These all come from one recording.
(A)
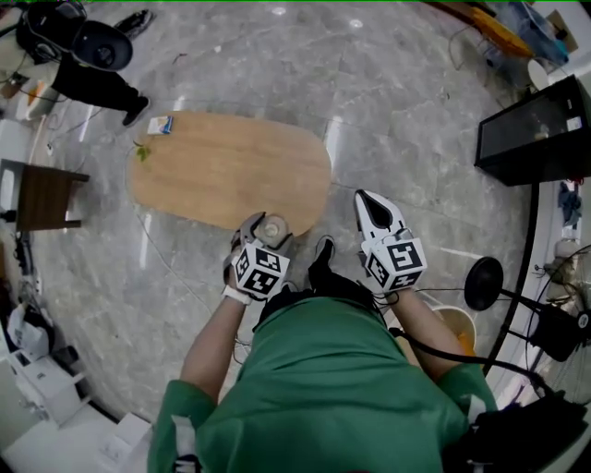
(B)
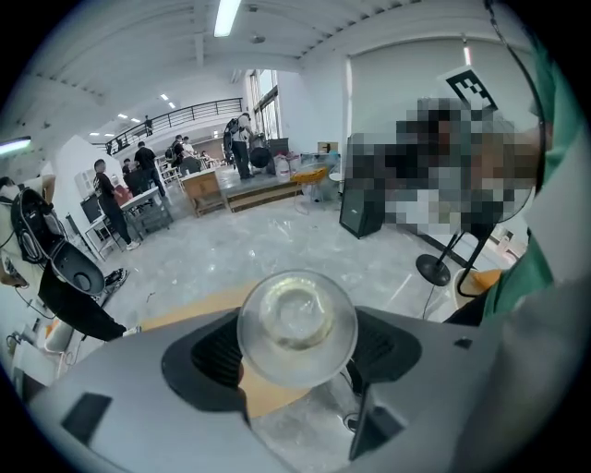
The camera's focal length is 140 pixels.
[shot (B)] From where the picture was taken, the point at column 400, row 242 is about 152 cm away.
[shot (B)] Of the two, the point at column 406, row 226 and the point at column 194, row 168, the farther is the point at column 194, row 168.
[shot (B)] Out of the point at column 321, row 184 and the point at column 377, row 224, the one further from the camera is the point at column 321, row 184.
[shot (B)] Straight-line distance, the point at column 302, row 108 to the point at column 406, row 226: 329 cm.
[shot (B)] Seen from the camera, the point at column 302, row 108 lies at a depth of 257 cm.
